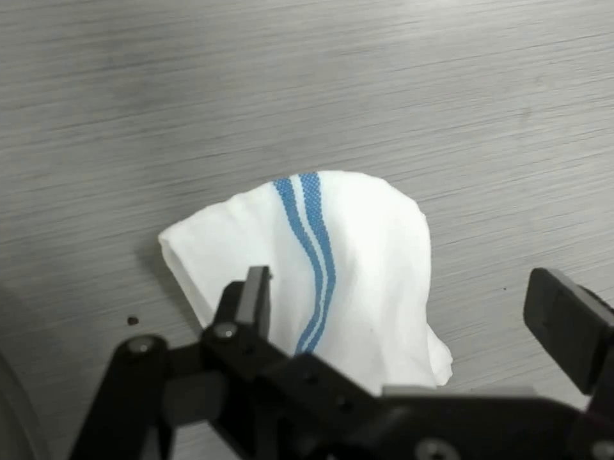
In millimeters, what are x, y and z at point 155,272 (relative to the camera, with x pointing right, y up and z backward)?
(-86, -24, -267)

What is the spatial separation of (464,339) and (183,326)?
191 mm

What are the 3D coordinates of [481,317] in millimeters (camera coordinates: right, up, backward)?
(122, -62, -328)

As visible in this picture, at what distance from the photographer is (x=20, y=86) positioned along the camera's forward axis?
0.782 ft

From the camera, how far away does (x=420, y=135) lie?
11.33 inches

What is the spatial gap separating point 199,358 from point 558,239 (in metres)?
0.30

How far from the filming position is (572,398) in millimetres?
366

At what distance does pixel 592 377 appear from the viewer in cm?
12.9

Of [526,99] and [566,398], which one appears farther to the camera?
[566,398]

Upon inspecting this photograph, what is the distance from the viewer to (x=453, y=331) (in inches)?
12.78

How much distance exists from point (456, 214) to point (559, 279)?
0.526ft

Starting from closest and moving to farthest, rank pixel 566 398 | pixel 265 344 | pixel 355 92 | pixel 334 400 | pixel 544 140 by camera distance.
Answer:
pixel 334 400
pixel 265 344
pixel 355 92
pixel 544 140
pixel 566 398

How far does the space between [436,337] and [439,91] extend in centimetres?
15.4

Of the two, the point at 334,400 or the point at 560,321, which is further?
the point at 560,321

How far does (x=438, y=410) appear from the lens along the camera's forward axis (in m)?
0.09

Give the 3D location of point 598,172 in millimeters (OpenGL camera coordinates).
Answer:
(201, 40, -323)

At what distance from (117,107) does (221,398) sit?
0.19 m

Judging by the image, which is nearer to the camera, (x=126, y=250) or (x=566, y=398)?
(x=126, y=250)

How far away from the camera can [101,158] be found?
0.25 metres

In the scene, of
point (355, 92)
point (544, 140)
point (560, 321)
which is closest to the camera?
point (560, 321)

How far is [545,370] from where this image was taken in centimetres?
35.3

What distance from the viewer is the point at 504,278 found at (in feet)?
1.06

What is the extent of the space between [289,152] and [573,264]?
22.2cm
